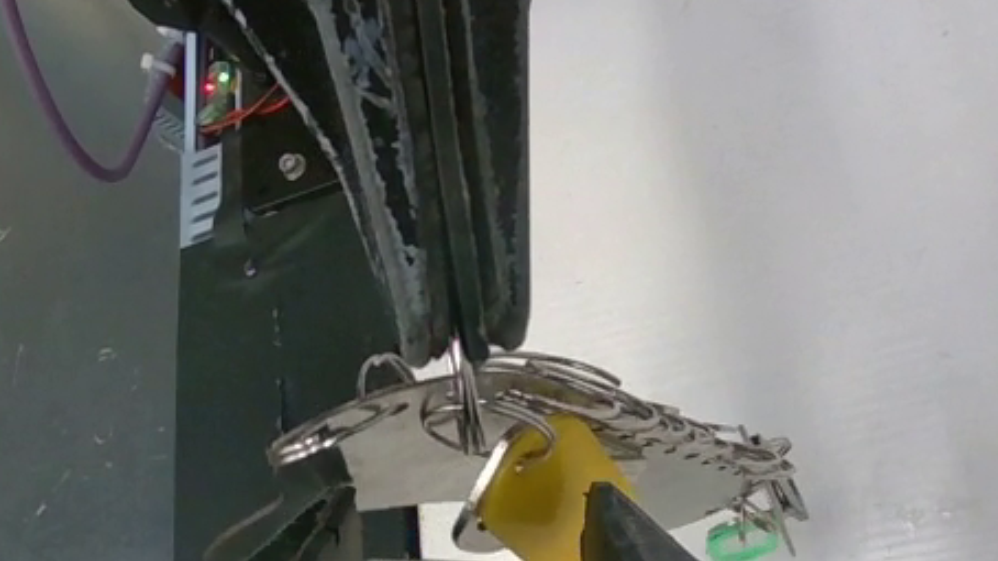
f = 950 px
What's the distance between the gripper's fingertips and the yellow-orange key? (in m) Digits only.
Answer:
0.010
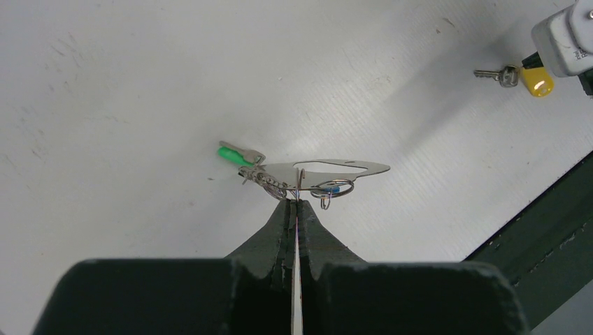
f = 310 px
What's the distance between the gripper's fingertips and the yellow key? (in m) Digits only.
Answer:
0.353
